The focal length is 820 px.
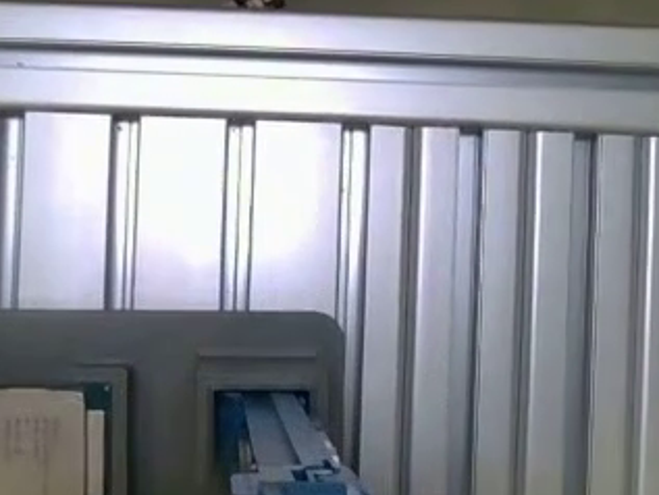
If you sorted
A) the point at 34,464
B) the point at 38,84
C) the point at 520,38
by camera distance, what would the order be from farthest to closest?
the point at 520,38 → the point at 38,84 → the point at 34,464

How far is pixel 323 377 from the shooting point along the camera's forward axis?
0.265 meters

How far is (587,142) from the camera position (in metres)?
0.294

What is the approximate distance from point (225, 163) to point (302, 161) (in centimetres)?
2.6

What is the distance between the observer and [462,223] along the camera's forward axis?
0.287 m

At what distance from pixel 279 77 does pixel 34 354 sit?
0.408 feet

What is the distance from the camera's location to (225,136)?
27.8 cm

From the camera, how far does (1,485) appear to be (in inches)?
9.69

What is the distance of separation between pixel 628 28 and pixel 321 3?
34.43 inches

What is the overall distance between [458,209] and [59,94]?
0.142 m

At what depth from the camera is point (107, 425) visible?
9.99 inches

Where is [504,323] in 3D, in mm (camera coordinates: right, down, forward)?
(59, 26, 287)

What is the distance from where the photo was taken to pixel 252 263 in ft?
0.909

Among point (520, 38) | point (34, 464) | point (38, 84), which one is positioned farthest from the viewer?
point (520, 38)

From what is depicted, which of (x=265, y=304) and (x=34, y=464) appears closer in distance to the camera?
(x=34, y=464)

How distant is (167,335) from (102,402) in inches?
1.19

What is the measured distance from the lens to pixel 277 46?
27.9 cm

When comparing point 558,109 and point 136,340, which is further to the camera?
point 558,109

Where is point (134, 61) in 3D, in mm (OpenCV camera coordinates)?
(-67, -64, 275)

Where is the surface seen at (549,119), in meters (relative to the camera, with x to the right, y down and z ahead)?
(0.075, -0.044, 0.290)

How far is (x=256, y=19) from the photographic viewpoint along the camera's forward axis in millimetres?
278

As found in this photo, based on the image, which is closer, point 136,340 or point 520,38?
point 136,340

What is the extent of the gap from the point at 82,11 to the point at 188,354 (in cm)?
12.1
